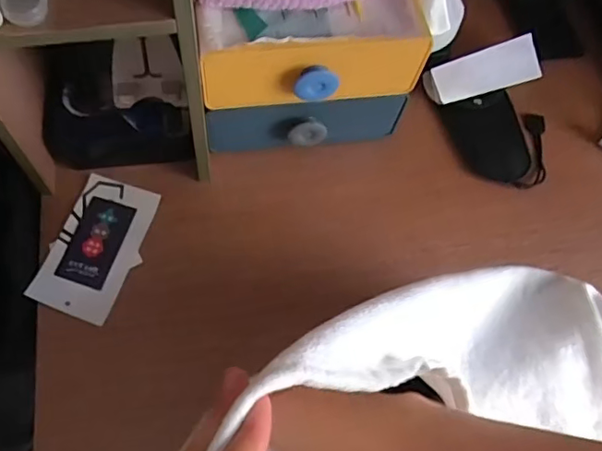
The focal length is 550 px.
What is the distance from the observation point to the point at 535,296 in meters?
0.42

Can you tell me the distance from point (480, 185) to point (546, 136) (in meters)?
0.10

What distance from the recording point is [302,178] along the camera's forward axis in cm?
56.9

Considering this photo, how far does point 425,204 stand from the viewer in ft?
1.88

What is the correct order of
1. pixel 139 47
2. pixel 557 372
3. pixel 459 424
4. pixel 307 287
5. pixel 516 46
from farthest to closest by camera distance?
pixel 516 46 > pixel 307 287 > pixel 139 47 > pixel 557 372 > pixel 459 424

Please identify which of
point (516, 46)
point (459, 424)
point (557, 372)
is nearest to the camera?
point (459, 424)

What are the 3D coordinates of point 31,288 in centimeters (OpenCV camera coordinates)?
(-25.2, 5.9, 49.6)

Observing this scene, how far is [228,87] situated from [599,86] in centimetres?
42.1

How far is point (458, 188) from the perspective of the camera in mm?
581

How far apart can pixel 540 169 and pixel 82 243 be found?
47.3 centimetres

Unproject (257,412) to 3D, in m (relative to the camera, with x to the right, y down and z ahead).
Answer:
(-0.017, 0.071, 0.207)

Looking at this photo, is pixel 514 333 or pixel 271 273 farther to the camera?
pixel 271 273

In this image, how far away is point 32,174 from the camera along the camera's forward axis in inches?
19.49

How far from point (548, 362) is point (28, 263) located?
439mm

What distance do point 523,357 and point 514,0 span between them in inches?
19.17

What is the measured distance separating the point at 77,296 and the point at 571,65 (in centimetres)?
59.9

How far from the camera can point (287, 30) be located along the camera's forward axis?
1.533 feet

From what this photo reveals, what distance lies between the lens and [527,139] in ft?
1.98

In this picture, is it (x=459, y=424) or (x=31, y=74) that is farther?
(x=31, y=74)

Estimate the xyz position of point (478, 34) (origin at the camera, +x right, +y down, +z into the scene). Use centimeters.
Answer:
(21.2, -23.0, 68.2)

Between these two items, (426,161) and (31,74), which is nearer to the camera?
(31,74)

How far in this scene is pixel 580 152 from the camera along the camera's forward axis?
0.61 metres

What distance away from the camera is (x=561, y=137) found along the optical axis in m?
0.62
